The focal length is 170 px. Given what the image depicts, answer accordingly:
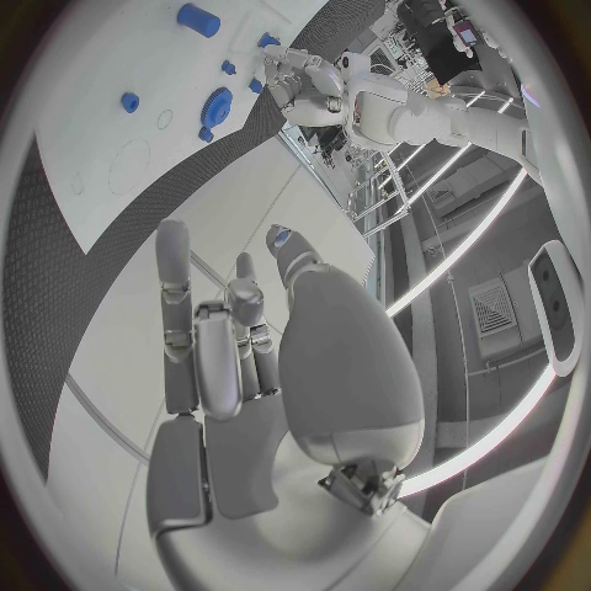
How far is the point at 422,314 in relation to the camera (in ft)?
6.915

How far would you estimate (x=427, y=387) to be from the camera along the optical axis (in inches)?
64.07

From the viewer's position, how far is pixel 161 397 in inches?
39.62

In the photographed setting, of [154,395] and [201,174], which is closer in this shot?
[201,174]

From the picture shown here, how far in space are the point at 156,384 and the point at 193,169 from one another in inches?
51.04

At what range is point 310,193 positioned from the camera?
1.435 m

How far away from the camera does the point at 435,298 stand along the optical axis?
205.0 centimetres

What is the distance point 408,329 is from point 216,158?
113.33 inches

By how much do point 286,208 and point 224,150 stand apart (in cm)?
113.5

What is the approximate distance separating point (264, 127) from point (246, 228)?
96.2cm

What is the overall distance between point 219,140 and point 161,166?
0.179 metres

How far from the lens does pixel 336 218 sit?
1.515 m

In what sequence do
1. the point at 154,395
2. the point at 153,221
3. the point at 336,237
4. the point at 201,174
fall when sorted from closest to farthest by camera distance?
the point at 153,221 → the point at 201,174 → the point at 154,395 → the point at 336,237

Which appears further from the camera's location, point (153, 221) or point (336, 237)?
point (336, 237)

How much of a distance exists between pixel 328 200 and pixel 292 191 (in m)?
0.344

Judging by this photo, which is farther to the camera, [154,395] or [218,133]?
[154,395]

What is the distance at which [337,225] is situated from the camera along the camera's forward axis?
60.41 inches

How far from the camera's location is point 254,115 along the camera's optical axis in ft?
1.115

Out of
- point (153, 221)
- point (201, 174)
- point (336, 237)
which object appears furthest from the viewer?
point (336, 237)

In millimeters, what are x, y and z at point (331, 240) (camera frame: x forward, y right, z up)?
(1563, 401, 437)

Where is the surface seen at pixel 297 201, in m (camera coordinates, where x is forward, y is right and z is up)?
(1.444, 0.061, 0.706)

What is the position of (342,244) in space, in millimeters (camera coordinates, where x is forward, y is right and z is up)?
(1584, 520, 417)

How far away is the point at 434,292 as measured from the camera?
82.59 inches
